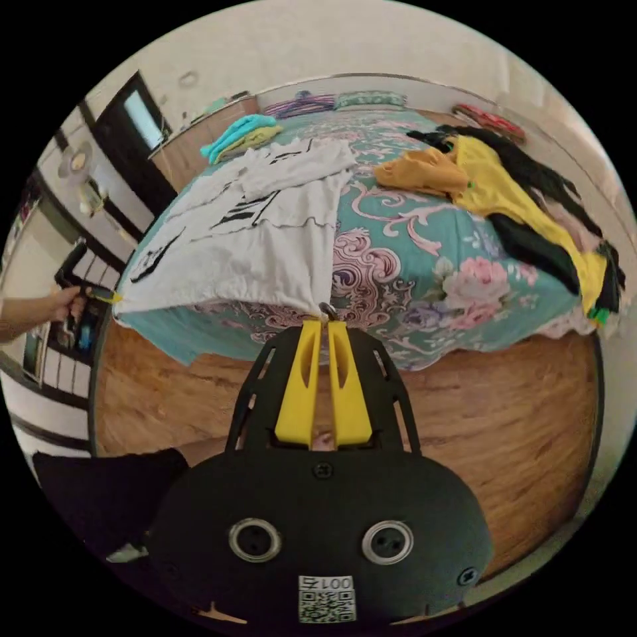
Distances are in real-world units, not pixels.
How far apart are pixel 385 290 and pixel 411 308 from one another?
0.169 ft

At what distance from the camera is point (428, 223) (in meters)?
0.182

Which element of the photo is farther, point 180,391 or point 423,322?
point 180,391

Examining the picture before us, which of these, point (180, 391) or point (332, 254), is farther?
point (180, 391)

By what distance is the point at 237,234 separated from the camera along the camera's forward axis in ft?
0.780

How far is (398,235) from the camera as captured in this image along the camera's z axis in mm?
183

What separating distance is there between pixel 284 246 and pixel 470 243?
0.221 metres

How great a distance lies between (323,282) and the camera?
178 mm

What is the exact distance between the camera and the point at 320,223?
207mm

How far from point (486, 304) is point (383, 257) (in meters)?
0.153

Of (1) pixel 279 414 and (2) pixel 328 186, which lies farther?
(2) pixel 328 186

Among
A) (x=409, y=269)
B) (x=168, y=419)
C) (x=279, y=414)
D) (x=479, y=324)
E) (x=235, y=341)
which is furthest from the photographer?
(x=168, y=419)

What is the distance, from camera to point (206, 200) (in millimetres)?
353

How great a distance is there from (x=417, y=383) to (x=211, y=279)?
673 millimetres

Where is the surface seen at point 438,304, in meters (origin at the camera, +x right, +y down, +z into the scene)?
(0.145, -0.025, 0.200)

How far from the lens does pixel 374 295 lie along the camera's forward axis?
0.663 ft

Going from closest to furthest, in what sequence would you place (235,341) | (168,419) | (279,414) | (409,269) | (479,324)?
(279,414) → (409,269) → (479,324) → (235,341) → (168,419)

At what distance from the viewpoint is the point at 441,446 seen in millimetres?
484

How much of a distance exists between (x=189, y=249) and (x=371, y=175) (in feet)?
1.125

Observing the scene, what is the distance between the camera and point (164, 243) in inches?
11.79

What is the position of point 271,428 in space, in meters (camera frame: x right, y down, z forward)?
(-0.018, 0.037, 0.060)

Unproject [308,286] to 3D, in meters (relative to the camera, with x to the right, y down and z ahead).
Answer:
(-0.011, -0.038, 0.181)

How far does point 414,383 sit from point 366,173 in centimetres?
63.6
